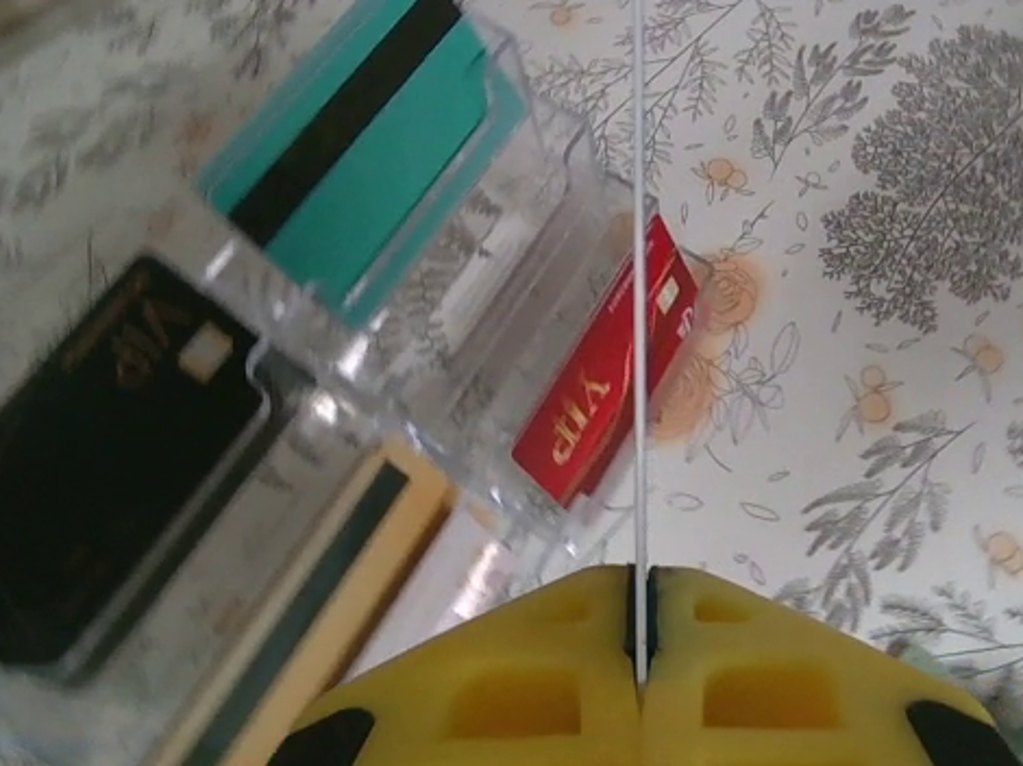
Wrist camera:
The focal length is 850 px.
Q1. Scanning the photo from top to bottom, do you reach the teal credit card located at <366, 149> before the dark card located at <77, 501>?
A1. yes

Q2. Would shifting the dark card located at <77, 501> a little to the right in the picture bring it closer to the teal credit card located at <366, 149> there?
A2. yes

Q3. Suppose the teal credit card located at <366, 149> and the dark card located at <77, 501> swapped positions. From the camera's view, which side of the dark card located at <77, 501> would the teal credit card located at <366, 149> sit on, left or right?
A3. left

